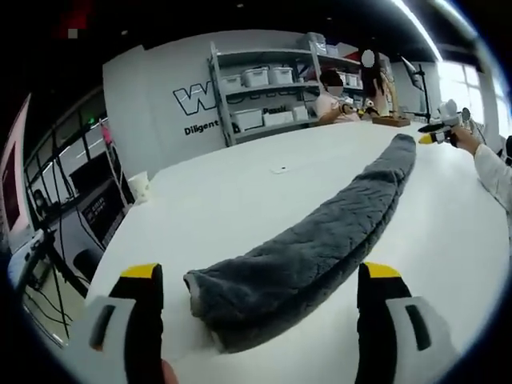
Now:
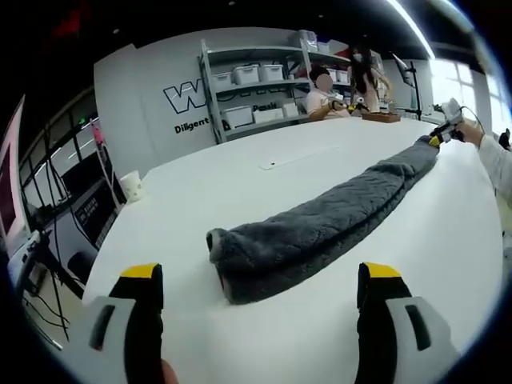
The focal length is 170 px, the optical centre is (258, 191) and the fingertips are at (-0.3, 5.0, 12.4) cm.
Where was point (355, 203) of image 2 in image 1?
[352, 221]
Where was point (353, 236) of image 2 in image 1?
[354, 261]
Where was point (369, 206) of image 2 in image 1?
[367, 223]
